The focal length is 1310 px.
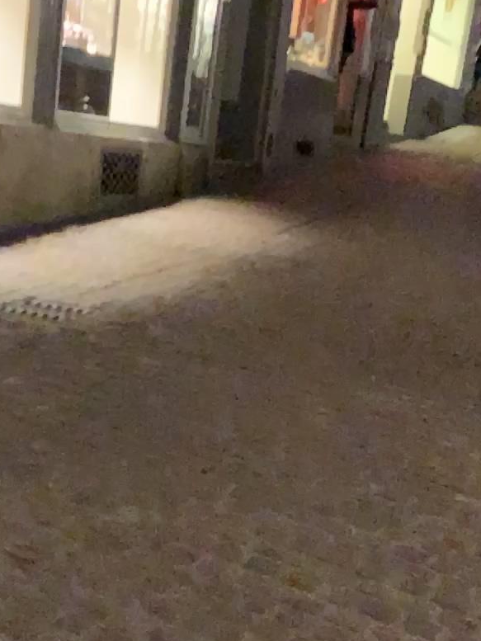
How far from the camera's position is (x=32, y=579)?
9.74ft

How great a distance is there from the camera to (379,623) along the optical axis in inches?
121

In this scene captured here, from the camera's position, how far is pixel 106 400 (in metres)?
4.56

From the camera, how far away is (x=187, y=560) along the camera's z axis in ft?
10.7

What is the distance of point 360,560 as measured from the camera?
11.4 feet
